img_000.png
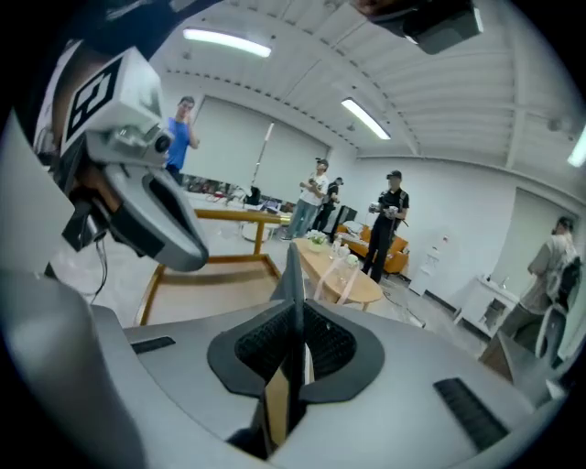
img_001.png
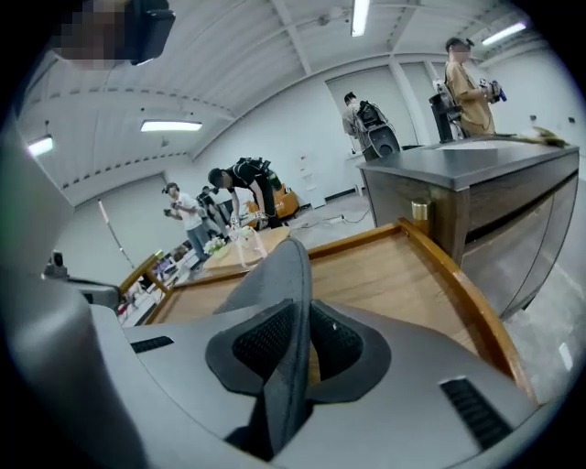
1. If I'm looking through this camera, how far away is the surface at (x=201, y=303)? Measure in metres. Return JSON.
{"value_m": 0.24}
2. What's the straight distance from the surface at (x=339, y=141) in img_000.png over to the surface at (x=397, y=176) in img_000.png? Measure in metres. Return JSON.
{"value_m": 2.74}
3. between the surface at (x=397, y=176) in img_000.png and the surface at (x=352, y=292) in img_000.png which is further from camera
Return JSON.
{"value": "surface at (x=397, y=176) in img_000.png"}
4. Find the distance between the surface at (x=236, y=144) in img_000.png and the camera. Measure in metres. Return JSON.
{"value_m": 2.73}
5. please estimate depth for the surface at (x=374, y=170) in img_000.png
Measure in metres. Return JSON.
{"value_m": 3.33}
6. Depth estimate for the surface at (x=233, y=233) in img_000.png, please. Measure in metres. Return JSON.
{"value_m": 2.29}
